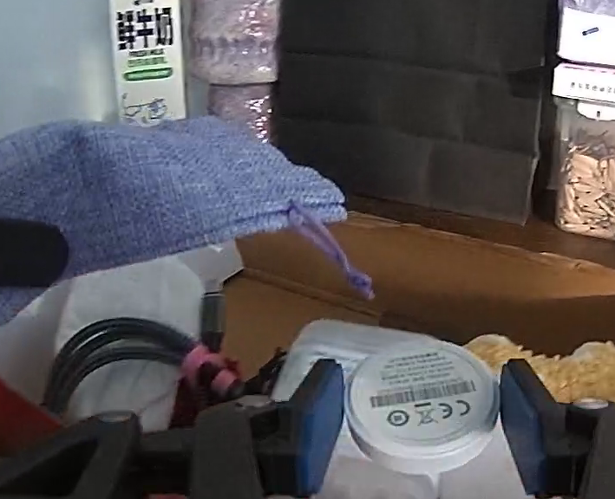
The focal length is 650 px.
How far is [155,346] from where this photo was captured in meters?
0.289

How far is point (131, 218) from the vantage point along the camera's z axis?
7.47 inches

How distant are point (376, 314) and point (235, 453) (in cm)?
33.1

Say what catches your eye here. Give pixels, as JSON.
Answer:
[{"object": "round white disc", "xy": [427, 409]}, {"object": "black cable", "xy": [116, 353]}]

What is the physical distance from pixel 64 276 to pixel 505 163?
0.425 m

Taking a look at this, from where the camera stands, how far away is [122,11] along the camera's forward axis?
0.599 meters

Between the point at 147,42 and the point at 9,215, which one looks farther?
the point at 147,42

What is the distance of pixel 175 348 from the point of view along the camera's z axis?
0.288 metres

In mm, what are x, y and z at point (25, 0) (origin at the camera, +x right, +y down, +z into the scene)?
(-479, -396, 939)

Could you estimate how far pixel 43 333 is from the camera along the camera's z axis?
1.093 feet

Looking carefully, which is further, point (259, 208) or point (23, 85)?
point (23, 85)

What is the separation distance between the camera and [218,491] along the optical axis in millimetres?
74

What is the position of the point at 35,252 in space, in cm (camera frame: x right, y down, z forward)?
(-8.0, 0.1, 17.7)

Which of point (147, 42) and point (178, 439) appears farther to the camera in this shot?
point (147, 42)

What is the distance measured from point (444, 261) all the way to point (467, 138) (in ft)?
0.688

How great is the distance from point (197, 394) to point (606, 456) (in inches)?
8.77

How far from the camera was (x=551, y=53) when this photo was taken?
18.75 inches

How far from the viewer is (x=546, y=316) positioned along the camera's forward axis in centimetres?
34.4
